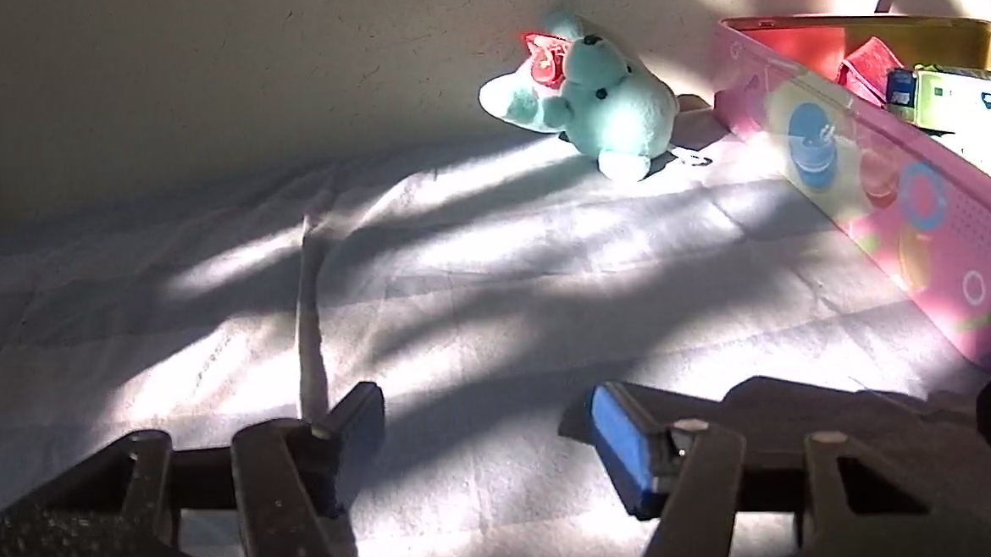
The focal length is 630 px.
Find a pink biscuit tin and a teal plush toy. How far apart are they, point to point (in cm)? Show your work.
Pink biscuit tin: pixel (988, 264), depth ~ 17.6 cm
Teal plush toy: pixel (578, 88), depth ~ 34.2 cm
Gap across the image ~ 16.2 cm
Depth gap = 34.2 - 17.6 = 16.6 cm
Distance = sqrt(gap across the image**2 + depth gap**2) = sqrt(16.2**2 + 16.6**2) = 23.2 cm
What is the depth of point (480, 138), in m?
0.415
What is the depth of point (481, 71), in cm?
40.8
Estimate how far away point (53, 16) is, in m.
0.334
